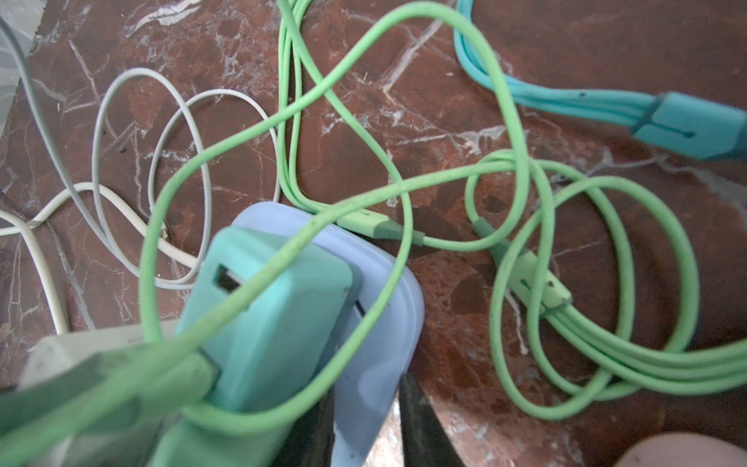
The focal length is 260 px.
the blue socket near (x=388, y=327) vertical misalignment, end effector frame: up: 1.8 cm
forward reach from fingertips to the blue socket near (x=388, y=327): 0.7 cm
